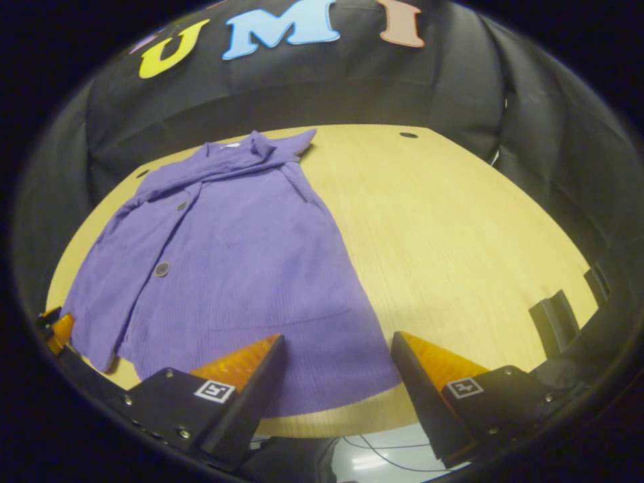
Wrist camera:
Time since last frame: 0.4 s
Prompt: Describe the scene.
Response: A purple garment with dark buttons lies spread on a light wooden table, seen through a wide-angle lens. Black fabric surrounds the table, with colourful letters on it at the top. Two gripper fingers with orange parts and square black-and-white markers reach in from the bottom.

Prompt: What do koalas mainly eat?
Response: Eucalyptus leaves

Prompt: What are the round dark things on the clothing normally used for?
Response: They are buttons, used to fasten the garment closed.

Prompt: Find the distance between the table at (457,235) and the camera. [centimeters]
Response: 20.4 centimeters

Prompt: quick check: the point at (241,119) or the garment at (229,255) closer to cam?
Response: the garment at (229,255)

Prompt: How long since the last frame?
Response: It has been 0.4 s since the last frame.

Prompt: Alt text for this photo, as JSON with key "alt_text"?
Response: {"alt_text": "Wide-angle gripper view of a purple buttoned garment laid on a light wooden table, with black fabric behind it"}

